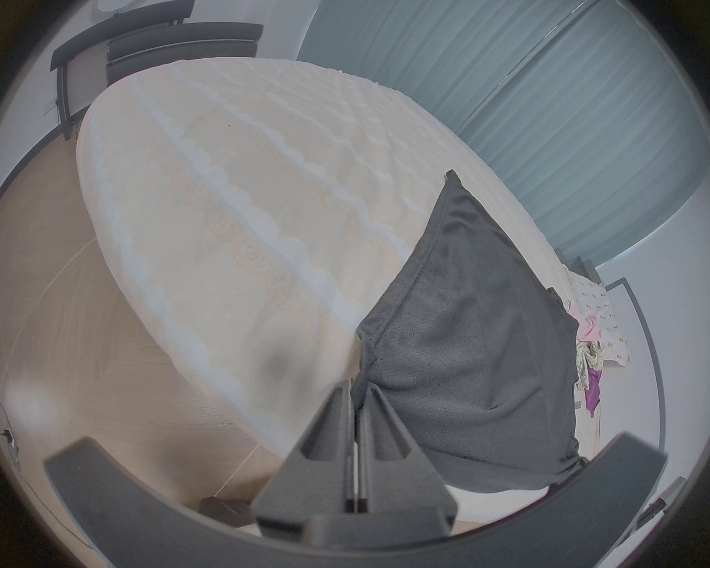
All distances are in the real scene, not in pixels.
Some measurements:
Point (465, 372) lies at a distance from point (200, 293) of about 19 cm.
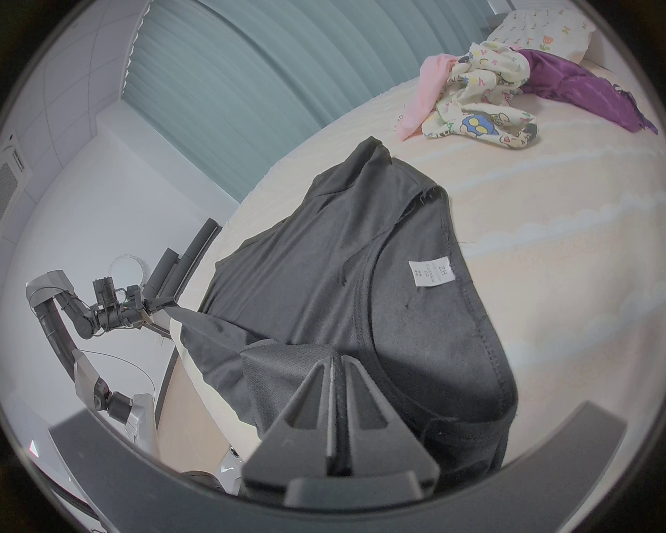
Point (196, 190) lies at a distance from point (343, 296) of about 271 cm.
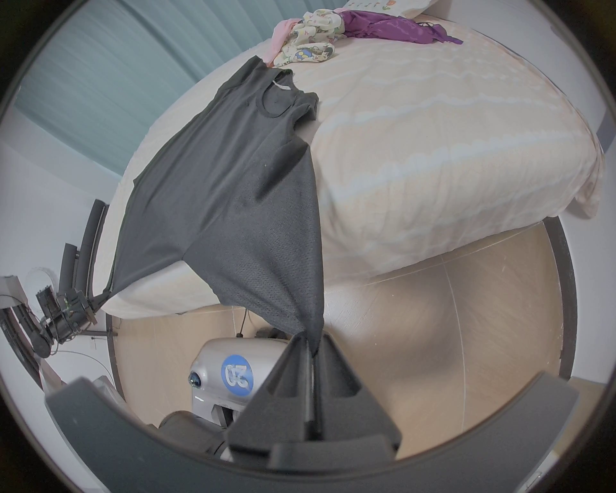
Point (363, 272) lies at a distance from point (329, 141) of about 19 cm.
